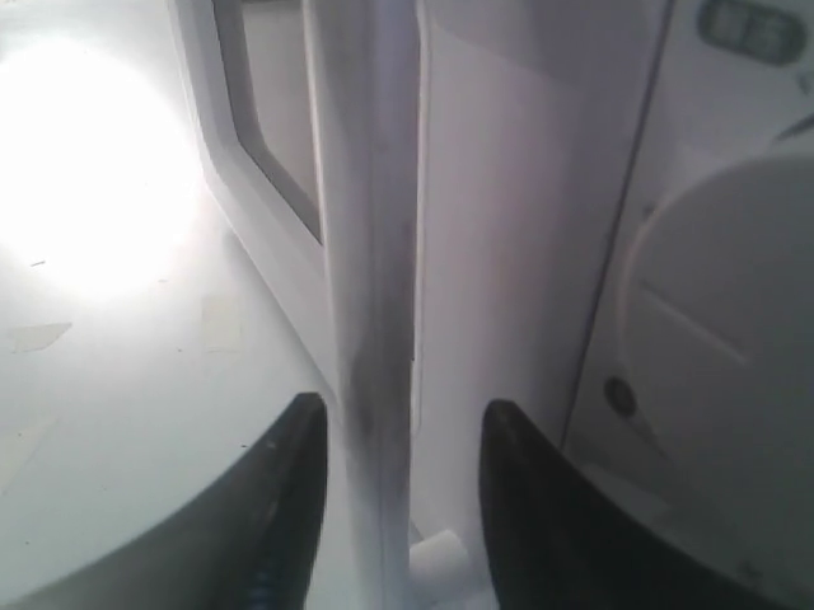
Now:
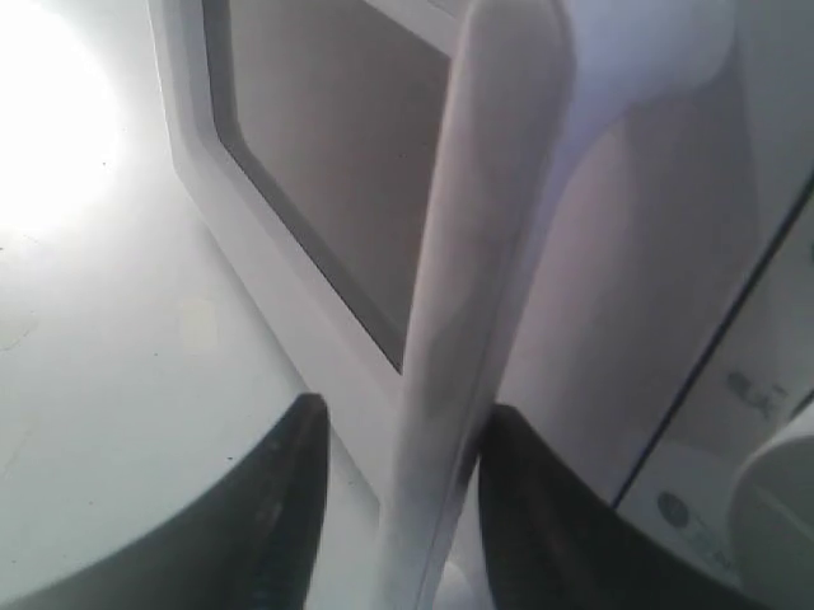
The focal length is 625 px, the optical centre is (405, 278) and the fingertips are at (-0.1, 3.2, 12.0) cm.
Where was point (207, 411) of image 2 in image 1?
[224, 401]
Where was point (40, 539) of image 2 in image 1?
[51, 527]
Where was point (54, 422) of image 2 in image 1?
[77, 416]
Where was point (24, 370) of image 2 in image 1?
[55, 368]
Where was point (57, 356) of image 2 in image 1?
[87, 355]
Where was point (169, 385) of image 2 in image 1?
[190, 378]
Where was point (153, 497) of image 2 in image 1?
[163, 486]
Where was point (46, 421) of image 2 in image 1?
[70, 415]
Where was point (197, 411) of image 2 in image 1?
[214, 401]
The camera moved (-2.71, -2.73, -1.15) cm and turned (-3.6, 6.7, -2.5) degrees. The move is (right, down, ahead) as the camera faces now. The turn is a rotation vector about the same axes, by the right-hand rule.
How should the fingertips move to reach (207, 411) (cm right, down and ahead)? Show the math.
In image 1: (224, 401)
Lens distortion: small
Corrected for the turn = (224, 401) rotated by (3.6, -6.7, 2.5) degrees = (139, 355)
Disparity in x = 139 − 207 = -68 px
Pixels from centre = 139 − 405 = -266 px
Depth = (focal length × move right − pixels from centre × move ahead) / disparity = (625 × (-2.71) − (-266) × (-1.15)) / (-68) = (-1693.75 − 305.9) / (-68) = -1999.65 / (-68) = 29.4 cm
Right of the camera = (x − centre x) × depth / focal length = (207 − 405) × 29.4 / 625 = -9.3 cm
Down from the camera = (y − centre y) × depth / focal length = (411 − 278) × 29.4 / 625 = 6.3 cm
From the fingertips = (right, down, depth) − fingertips = (-9.3, 6.3, 29.4) − (-0.1, 3.2, 12.0) = (-9.2, 3.1, 17.4) cm
Between the fingers? no
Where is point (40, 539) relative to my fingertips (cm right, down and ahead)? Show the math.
In image 1: (51, 527)
Lens distortion: small
Corrected for the turn = (51, 527) rotated by (3.6, -6.7, 2.5) degrees = (-54, 482)
Disparity in x = -54 − 40 = -94 px
Pixels from centre = -54 − 405 = -459 px
Depth = (focal length × move right − pixels from centre × move ahead) / disparity = (625 × (-2.71) − (-459) × (-1.15)) / (-94) = (-1693.75 − 527.85) / (-94) = -2221.6 / (-94) = 23.6 cm
Right of the camera ≈ -13.6 cm
Down from the camera ≈ 9.7 cm
From the fingertips = (right, down, depth) − fingertips = (-13.6, 9.7, 23.6) − (-0.1, 3.2, 12.0) = (-13.5, 6.5, 11.6) cm
Between the fingers? no
